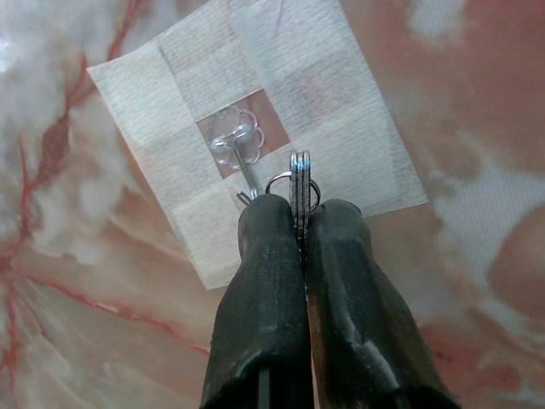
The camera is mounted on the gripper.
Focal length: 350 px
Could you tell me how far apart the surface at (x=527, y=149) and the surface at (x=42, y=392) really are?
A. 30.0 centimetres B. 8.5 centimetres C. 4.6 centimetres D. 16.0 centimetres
A
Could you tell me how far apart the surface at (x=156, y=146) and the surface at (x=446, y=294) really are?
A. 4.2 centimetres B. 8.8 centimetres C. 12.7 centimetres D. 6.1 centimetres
C
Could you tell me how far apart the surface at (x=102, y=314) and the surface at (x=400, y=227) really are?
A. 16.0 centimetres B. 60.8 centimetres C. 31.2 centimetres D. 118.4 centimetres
A
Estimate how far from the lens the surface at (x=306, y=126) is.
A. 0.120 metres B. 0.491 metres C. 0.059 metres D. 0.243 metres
A
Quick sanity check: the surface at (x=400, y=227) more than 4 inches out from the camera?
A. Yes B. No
A
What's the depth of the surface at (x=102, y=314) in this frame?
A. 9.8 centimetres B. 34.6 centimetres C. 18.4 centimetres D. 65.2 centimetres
C
